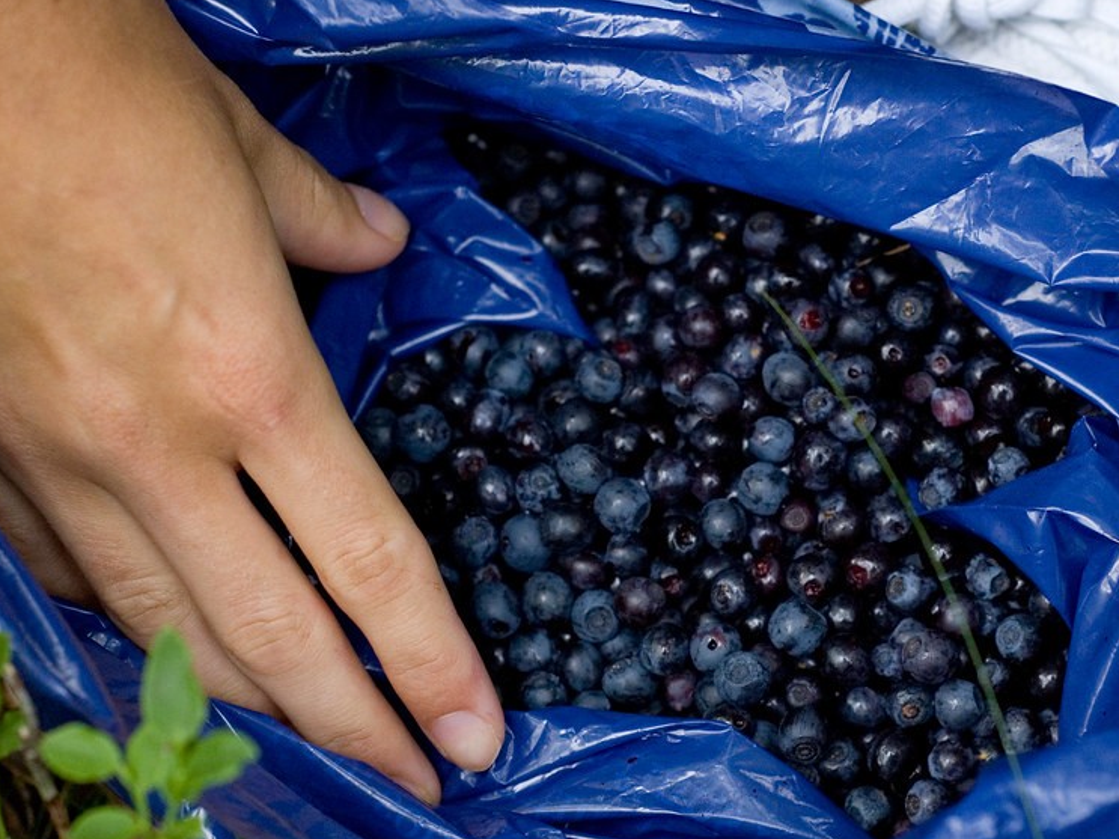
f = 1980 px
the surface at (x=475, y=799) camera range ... 21.9 in
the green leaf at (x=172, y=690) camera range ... 15.0 in
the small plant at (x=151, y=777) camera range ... 15.0 in
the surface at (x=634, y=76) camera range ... 22.0 in
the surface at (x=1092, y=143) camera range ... 20.8 in
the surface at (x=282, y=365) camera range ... 20.1 in
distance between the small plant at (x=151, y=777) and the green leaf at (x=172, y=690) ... 0.7 in
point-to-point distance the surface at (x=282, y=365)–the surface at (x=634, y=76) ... 5.2 in
